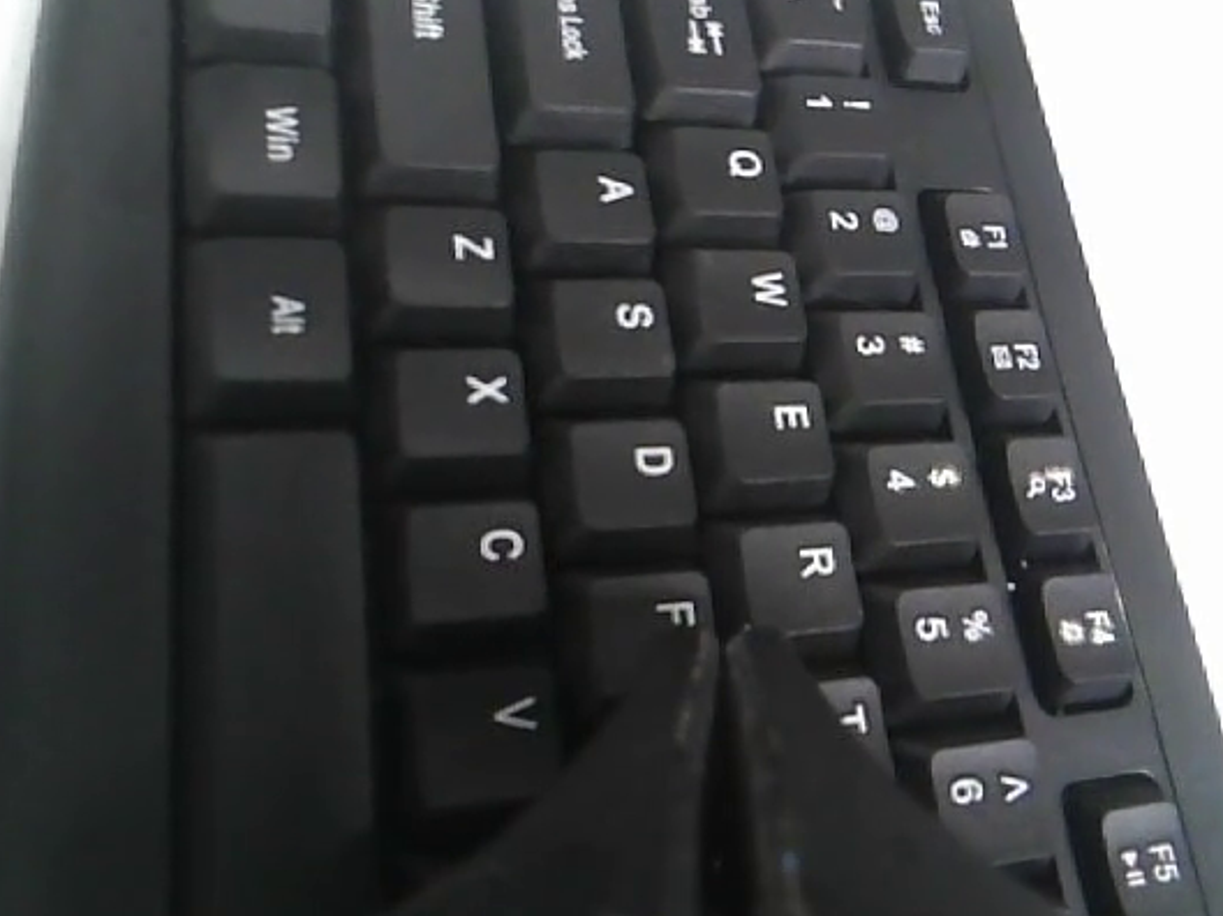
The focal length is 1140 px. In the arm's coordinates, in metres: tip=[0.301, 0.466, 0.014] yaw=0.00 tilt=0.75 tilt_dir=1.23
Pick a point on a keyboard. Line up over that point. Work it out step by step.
Keyboard: pixel (509, 313)
Where the gripper would land: (709, 774)
Offset right in the image ≈ -0.025 m
Offset up in the image ≈ 0.052 m
Image right, in the arm's axes = (cos(yaw), sin(yaw)) = (cos(0.00), sin(0.00)) = (1.000, 0.000)
Image up, in the arm's axes = (-sin(yaw), cos(yaw)) = (0.000, 1.000)
Move = offset right × image right + offset up × image up = -0.025 × (1.000, 0.000) + 0.052 × (0.000, 1.000) = (-0.025, 0.052) m
Goal = tip + move = (0.301, 0.466) + (-0.025, 0.052) = (0.276, 0.518) m
Length of the move = √((-0.025)² + 0.052²) = 0.058 m
Already lined up (within 0.02 m)? 0.058 ≥ 0.02, so no
